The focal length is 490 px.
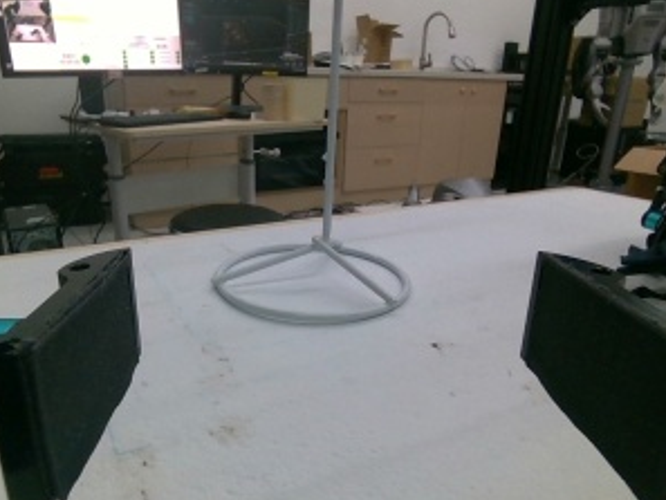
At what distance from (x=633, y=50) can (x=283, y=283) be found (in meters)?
3.605

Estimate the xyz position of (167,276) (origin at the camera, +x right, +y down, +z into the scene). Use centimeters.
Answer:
(-11.8, 1.9, 33.6)

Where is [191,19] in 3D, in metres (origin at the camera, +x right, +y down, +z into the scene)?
(-0.516, -0.843, 1.720)

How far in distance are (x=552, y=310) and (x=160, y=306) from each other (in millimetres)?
247

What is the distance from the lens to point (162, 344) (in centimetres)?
25.0

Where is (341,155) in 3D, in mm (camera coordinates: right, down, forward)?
(45, -569, 2958)

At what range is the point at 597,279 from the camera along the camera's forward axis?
8.8 centimetres

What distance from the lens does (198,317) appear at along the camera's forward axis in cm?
28.2

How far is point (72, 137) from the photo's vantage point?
2355mm

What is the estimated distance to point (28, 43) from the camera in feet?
4.336

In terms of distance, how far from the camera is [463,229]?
19.03 inches

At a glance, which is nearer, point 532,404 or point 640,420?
point 640,420

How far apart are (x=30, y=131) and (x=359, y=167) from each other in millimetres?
1909

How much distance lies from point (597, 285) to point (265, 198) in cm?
277.6

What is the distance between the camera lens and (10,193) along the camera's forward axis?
230.2cm

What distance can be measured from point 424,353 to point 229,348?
10.2 centimetres

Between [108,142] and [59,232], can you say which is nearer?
[59,232]

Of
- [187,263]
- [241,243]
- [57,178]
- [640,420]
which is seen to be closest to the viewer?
[640,420]

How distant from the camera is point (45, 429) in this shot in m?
0.059

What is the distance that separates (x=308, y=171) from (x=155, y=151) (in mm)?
921

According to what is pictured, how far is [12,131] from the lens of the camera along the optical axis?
2.466 metres

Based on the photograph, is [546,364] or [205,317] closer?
[546,364]

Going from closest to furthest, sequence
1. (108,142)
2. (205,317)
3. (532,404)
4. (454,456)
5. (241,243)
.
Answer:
(454,456)
(532,404)
(205,317)
(241,243)
(108,142)
